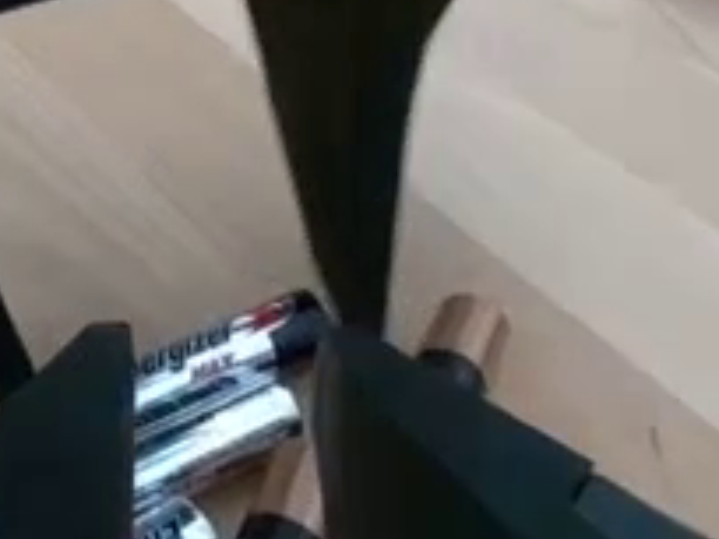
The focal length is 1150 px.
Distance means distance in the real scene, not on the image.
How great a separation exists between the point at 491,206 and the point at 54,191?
0.317 ft

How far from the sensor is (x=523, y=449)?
8.4 cm

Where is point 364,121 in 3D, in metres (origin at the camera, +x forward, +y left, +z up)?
(0.199, 0.000, 0.025)

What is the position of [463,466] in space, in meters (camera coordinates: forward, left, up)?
(0.080, -0.006, -0.013)

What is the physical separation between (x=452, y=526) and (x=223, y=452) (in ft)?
0.396

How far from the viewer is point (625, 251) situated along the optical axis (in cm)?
25.7

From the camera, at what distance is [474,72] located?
299 millimetres

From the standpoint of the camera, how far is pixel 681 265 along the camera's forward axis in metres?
0.257

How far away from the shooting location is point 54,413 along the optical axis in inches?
3.23

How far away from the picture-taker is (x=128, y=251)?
0.237 m

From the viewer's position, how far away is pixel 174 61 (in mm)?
286

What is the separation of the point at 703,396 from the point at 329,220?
78 millimetres

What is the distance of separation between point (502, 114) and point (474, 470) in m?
0.215

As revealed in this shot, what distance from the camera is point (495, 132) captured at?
28.2 centimetres

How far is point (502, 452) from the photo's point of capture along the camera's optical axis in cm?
8.3

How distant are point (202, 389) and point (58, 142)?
86mm

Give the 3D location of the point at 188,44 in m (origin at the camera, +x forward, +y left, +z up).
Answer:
(0.293, 0.045, 0.059)

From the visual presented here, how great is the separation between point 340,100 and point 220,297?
0.054 m
